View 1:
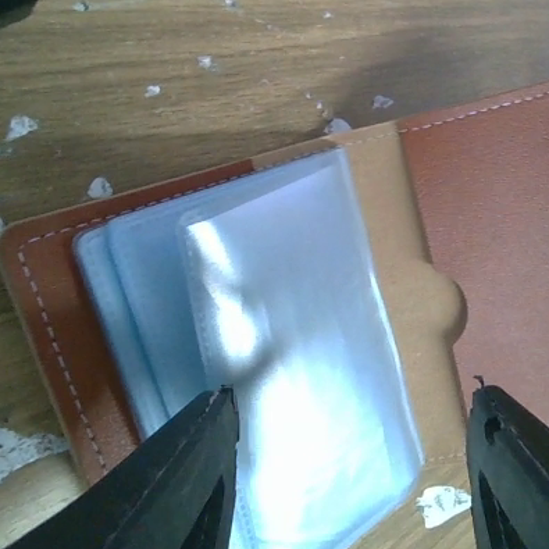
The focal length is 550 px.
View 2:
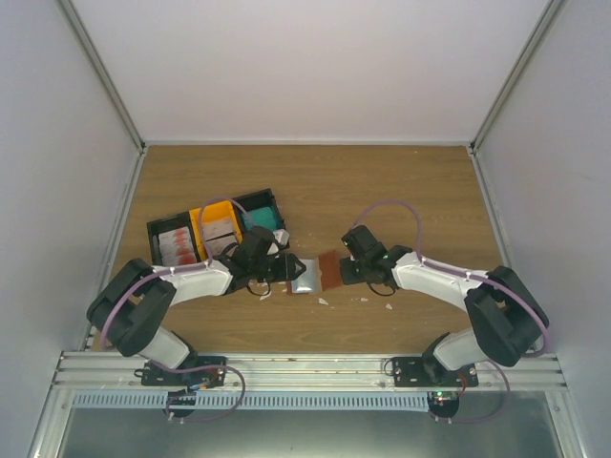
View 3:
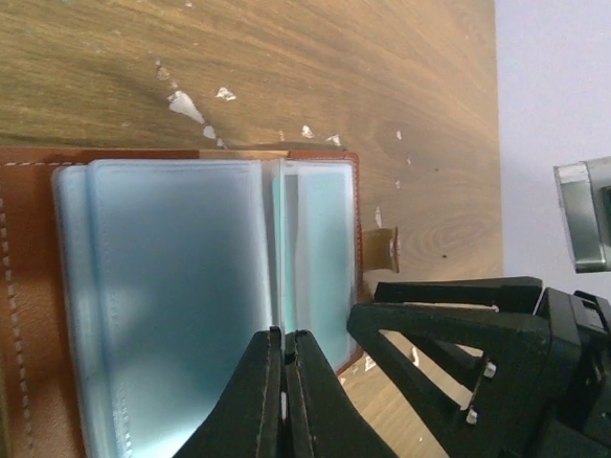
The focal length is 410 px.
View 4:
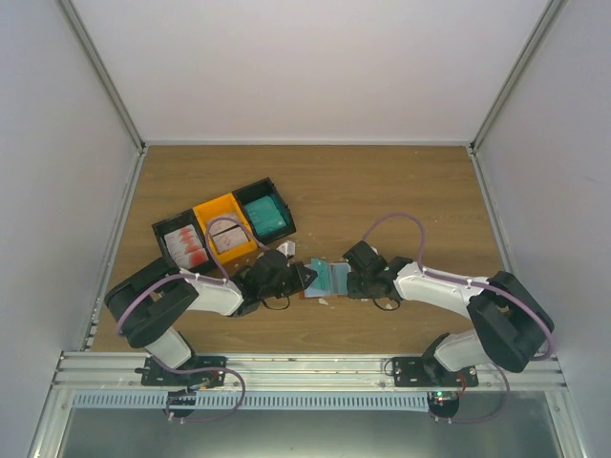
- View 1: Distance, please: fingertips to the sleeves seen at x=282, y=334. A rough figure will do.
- 0.03 meters
